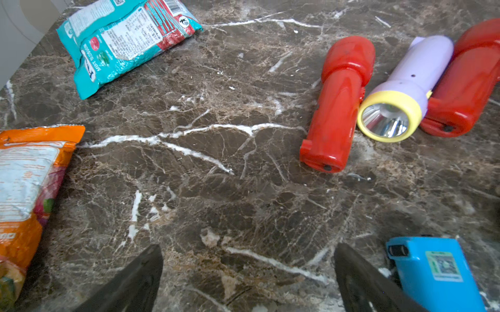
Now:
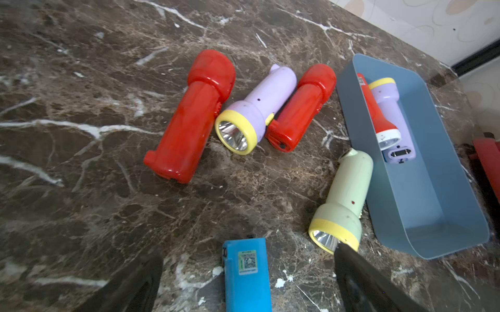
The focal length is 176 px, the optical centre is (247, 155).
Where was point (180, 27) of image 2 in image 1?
[299, 32]
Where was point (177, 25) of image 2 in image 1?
[296, 31]
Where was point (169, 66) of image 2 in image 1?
[296, 67]
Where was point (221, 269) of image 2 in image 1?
[388, 272]
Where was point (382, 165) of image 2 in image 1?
out of view
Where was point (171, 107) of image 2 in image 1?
[303, 103]
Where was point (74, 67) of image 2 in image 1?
[228, 83]
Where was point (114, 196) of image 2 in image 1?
[270, 184]
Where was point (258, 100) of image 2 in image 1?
[413, 76]
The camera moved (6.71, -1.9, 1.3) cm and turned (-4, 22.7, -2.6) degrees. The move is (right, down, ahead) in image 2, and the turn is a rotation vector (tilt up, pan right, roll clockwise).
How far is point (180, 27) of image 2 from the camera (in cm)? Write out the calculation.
Match in image 1: (299, 32)
Lens distortion: small, but non-square pixels can throw off triangulation
Estimated depth ≈ 22.1 cm
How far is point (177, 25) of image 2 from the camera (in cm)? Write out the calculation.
Match in image 1: (296, 31)
Lens distortion: small, but non-square pixels can throw off triangulation
Estimated depth ≈ 22.1 cm
